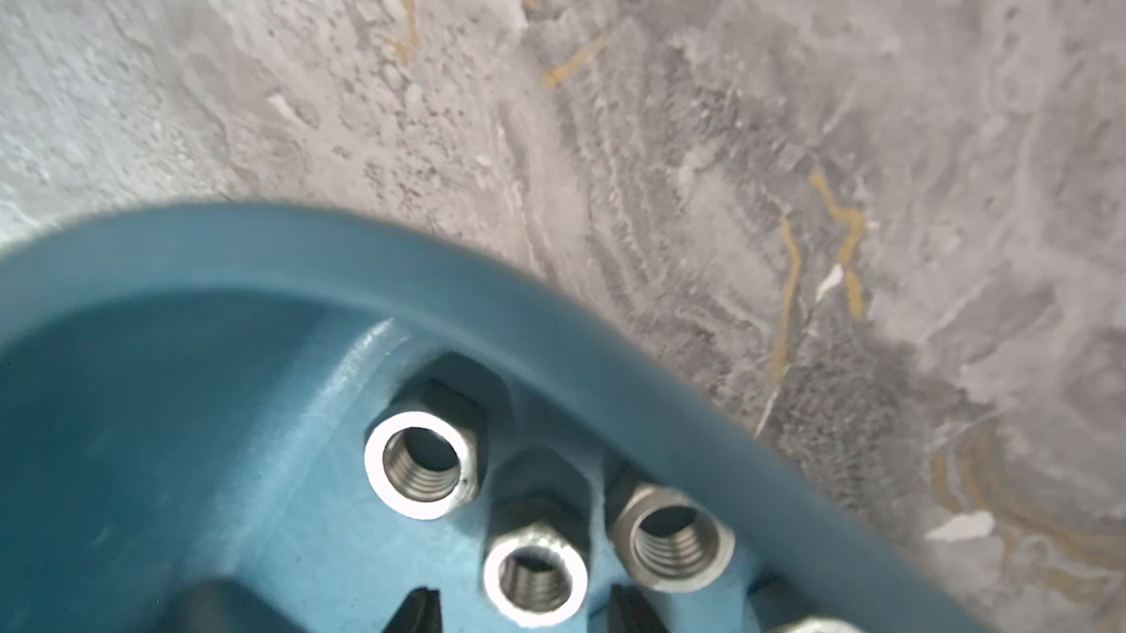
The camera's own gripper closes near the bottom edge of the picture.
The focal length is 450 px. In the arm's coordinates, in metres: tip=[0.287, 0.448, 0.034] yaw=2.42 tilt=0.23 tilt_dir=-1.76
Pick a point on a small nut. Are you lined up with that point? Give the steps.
Small nut: pixel (534, 564)
Going straight down, the gripper lands at: (532, 601)
Error right in the picture ≈ 0.000 m
Error up in the picture ≈ 0.004 m
Picture right, in the arm's axes = (cos(yaw), sin(yaw)) = (cos(2.42), sin(2.42)) = (-0.751, 0.661)
Picture up, in the arm's axes = (-sin(yaw), cos(yaw)) = (-0.661, -0.751)
Move = error right * picture right + error up * picture up = 0.000 * (-0.751, 0.661) + 0.004 * (-0.661, -0.751) = (-0.003, -0.003) m
New position = tip + move = (0.287, 0.448) + (-0.003, -0.003) = (0.284, 0.445) m
Distance to move = sqrt((-0.003)^2 + (-0.003)^2) = 0.004 m
Lined up (within 0.02 m)? 0.004 < 0.02, so yes
